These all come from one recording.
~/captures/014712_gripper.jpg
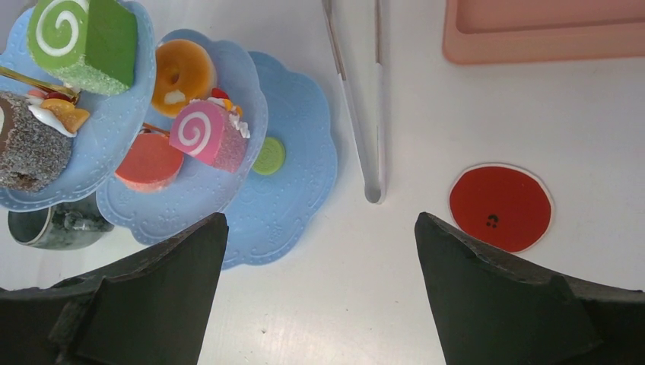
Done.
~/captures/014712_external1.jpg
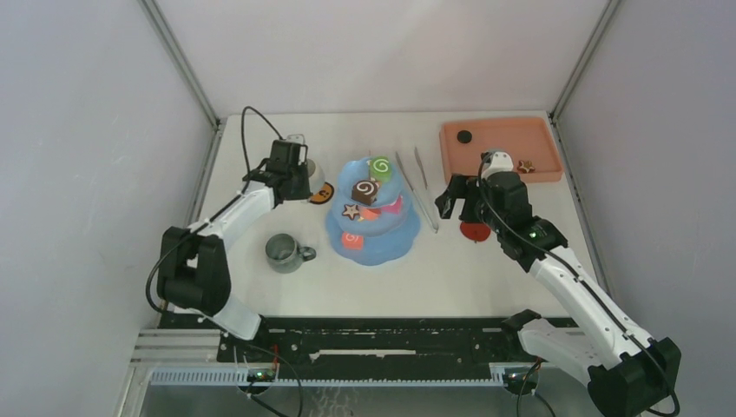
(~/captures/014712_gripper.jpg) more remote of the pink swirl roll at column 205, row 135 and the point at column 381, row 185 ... The point at column 381, row 185.
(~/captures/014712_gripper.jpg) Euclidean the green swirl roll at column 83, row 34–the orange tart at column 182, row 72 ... 4 inches.
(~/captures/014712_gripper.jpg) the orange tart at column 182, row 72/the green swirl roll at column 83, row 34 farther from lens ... The orange tart.
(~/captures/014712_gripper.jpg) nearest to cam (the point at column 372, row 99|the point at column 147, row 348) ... The point at column 147, row 348.
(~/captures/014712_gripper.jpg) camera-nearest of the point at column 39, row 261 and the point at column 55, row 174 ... The point at column 55, row 174.
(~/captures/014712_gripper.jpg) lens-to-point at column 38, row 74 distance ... 9 inches.
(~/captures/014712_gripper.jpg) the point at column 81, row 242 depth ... 17 inches.
